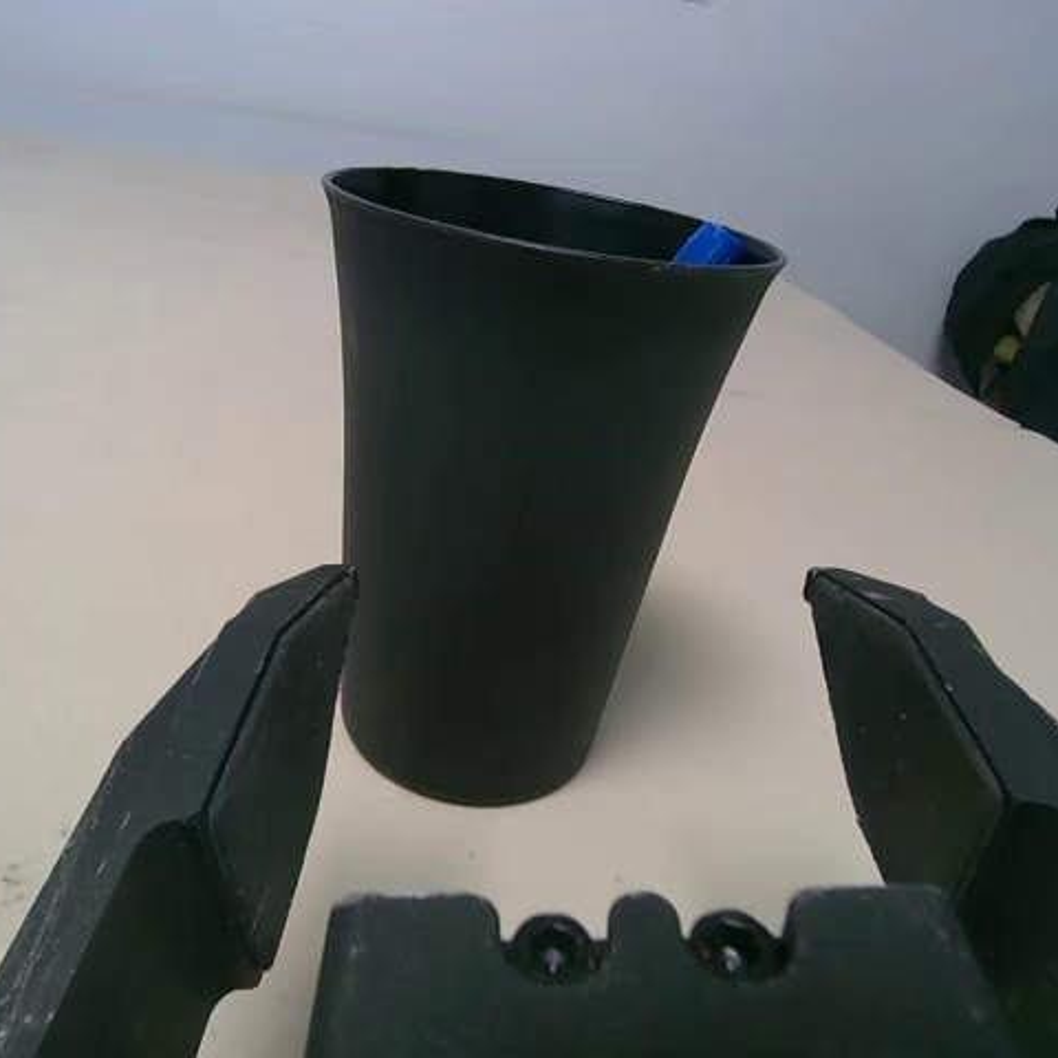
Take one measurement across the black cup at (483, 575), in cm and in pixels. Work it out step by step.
Physical size ≈ 13.2 cm
Edges: (439, 796), (560, 191)
Size in pixels = √((560 − 439)² + (796 − 191)²) = 617 px
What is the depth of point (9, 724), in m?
0.18
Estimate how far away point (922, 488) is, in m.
0.40
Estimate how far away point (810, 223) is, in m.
1.47
